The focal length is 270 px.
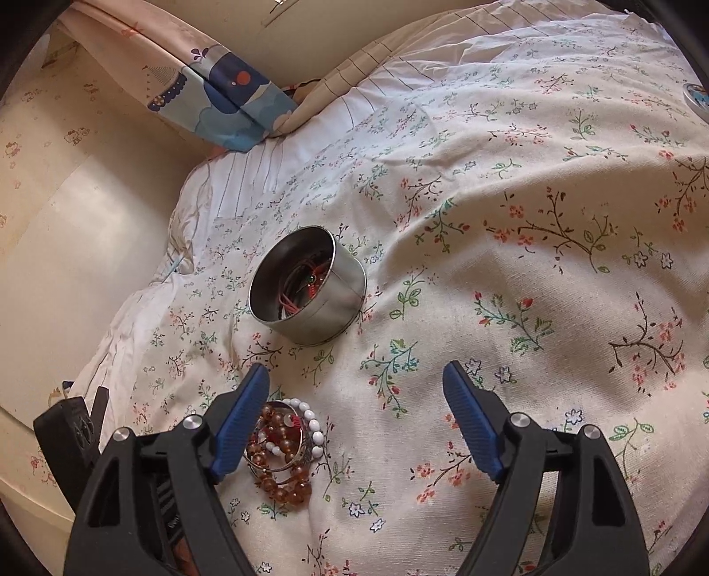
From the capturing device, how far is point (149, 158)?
79.5 centimetres

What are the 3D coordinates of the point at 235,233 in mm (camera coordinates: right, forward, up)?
(-287, 593, 152)

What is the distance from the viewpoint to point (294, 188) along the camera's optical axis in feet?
1.460

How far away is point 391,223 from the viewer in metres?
0.240

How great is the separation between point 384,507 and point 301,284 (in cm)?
21.4

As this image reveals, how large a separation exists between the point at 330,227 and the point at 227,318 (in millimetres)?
225

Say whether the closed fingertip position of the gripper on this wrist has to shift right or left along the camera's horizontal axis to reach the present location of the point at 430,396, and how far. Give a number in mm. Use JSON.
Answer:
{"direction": "right", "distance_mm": 40}

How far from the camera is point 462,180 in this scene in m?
0.173

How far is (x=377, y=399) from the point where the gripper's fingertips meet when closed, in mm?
45

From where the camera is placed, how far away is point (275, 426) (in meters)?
0.192

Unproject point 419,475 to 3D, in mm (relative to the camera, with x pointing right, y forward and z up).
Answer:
(33, 117, -92)

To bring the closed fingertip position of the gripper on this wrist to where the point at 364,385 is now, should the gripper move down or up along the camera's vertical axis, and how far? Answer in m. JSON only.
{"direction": "down", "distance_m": 0.022}

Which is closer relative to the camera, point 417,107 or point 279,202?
point 417,107

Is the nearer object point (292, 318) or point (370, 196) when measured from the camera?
point (292, 318)

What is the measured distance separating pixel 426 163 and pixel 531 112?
0.119m

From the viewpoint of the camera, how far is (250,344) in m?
0.265

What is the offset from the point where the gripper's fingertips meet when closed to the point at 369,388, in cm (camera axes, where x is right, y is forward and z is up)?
(0.7, 4.3, -2.3)

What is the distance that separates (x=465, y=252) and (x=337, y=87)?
0.764 m

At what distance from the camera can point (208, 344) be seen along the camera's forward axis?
36.0 cm

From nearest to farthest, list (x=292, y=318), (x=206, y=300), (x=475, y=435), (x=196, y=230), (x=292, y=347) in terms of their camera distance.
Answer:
(x=475, y=435), (x=292, y=318), (x=292, y=347), (x=206, y=300), (x=196, y=230)

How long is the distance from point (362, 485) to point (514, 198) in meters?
0.187

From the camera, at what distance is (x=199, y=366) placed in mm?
348

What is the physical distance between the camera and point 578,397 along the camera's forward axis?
0.090m

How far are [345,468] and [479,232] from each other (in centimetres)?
16.7

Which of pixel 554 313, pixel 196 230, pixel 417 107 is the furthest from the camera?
pixel 196 230

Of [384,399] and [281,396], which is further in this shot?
[281,396]

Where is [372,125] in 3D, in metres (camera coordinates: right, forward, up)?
(0.027, 0.409, 0.302)
